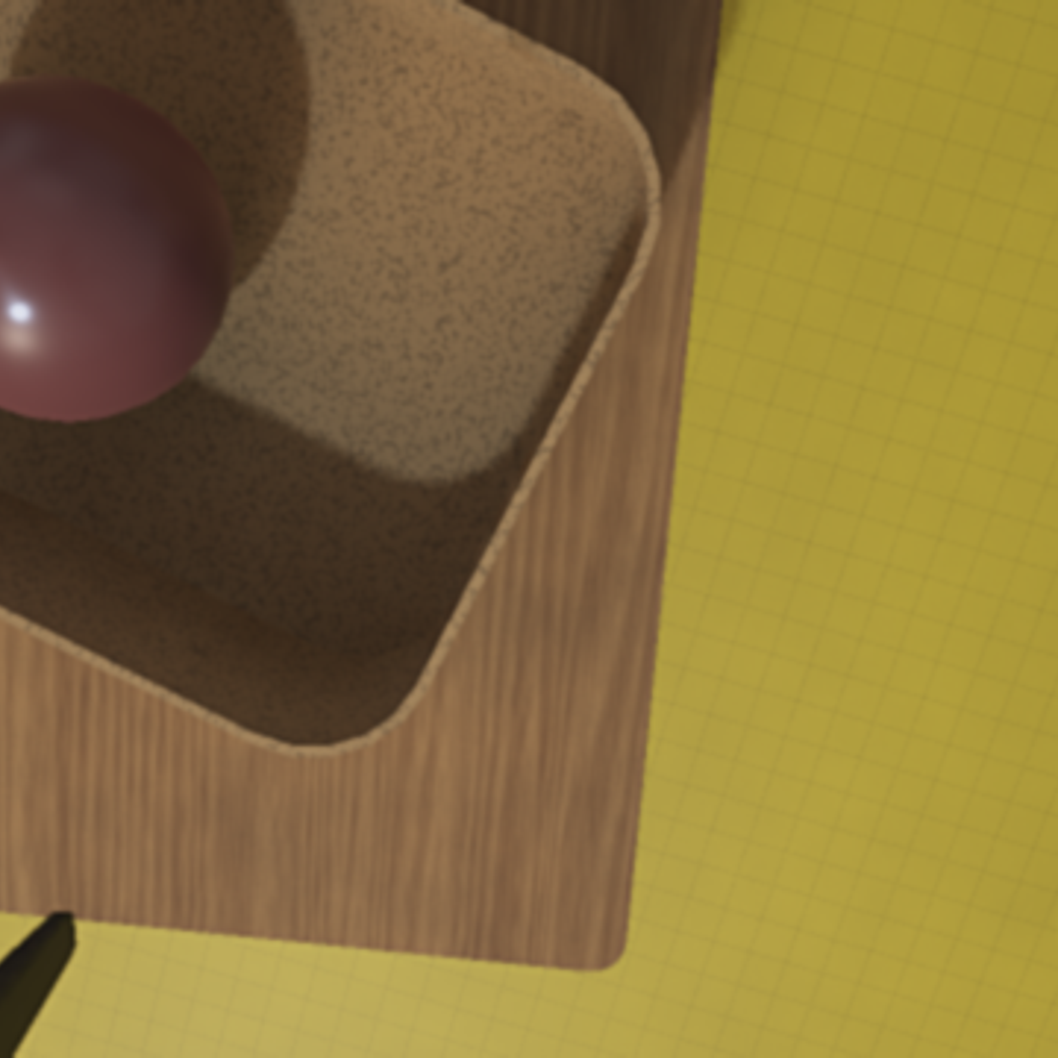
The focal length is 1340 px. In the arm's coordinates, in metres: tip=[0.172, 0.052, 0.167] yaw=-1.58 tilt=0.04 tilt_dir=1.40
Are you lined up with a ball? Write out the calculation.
Ball: pixel (57, 248)
Going straight down, the gripper lands at: (581, 544)
Gap right in the image ~ -0.091 m
Gap up in the image ~ 0.068 m
Image right, in the arm's axes = (cos(yaw), sin(yaw)) = (cos(-1.58), sin(-1.58)) = (-0.009, -1.000)
Image up, in the arm's axes = (-sin(yaw), cos(yaw)) = (1.000, -0.009)
Move = gap right * image right + gap up * image up = -0.091 * (-0.009, -1.000) + 0.068 * (1.000, -0.009) = (0.069, 0.090) m
Target = tip + move = (0.172, 0.052) + (0.069, 0.090) = (0.241, 0.142) m
Distance to move = sqrt(0.069**2 + 0.090**2) = 0.113 m
Lined up (within 0.02 m)? 0.113 >= 0.02, so no
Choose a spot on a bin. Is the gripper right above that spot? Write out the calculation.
Bin: pixel (204, 498)
Going straight down, the gripper lands at: (581, 544)
Gap right in the image ~ -0.086 m
Gap up in the image ~ 0.012 m
Image right, in the arm's axes = (cos(yaw), sin(yaw)) = (cos(-1.58), sin(-1.58)) = (-0.009, -1.000)
Image up, in the arm's axes = (-sin(yaw), cos(yaw)) = (1.000, -0.009)
Move = gap right * image right + gap up * image up = -0.086 * (-0.009, -1.000) + 0.012 * (1.000, -0.009) = (0.013, 0.086) m
Target = tip + move = (0.172, 0.052) + (0.013, 0.086) = (0.185, 0.138) m
Distance to move = sqrt(0.013**2 + 0.086**2) = 0.087 m
Lined up (within 0.02 m)? 0.087 >= 0.02, so no
